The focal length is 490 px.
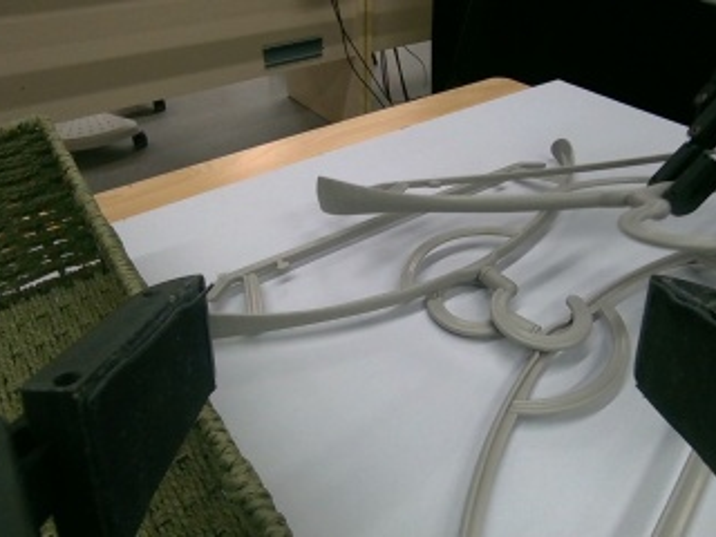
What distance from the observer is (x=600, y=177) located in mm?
471

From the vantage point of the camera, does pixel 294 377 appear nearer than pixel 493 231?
Yes

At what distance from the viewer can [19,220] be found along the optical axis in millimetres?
317

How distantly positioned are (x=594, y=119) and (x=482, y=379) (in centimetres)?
43.1

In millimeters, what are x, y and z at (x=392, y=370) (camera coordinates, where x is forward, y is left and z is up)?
(294, -21, -62)

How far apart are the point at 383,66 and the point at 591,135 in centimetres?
141.2

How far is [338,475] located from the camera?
24.4cm

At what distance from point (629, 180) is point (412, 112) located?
27.7 centimetres

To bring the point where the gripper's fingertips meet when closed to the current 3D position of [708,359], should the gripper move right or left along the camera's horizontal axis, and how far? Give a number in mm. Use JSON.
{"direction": "right", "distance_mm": 41}

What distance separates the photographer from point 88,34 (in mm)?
1180

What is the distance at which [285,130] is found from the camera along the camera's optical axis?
6.078ft

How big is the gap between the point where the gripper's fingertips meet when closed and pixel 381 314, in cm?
22.0

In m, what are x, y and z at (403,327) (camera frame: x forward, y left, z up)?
(0.321, -0.031, -0.039)

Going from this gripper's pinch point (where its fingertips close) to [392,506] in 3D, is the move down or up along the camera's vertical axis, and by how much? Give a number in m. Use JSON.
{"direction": "down", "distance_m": 0.108}

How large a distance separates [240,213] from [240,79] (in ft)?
3.869

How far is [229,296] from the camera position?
0.345 m

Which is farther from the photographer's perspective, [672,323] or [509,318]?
[509,318]

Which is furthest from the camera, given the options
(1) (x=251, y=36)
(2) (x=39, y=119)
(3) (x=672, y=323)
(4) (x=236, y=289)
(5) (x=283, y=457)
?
(1) (x=251, y=36)

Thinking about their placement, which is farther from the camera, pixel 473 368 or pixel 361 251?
pixel 361 251

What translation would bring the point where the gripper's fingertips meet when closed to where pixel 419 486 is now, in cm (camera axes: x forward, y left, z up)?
(12.7, -1.7, -10.2)

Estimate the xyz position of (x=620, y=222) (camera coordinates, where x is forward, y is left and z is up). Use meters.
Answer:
(0.299, -0.166, 0.029)

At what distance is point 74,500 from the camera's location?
0.201 ft

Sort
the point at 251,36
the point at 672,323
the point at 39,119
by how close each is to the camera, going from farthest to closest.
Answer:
the point at 251,36
the point at 39,119
the point at 672,323

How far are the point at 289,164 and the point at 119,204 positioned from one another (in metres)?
0.164

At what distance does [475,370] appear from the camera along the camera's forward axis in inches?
11.55

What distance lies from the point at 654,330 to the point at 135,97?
1465 millimetres

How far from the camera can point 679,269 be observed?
0.357 meters
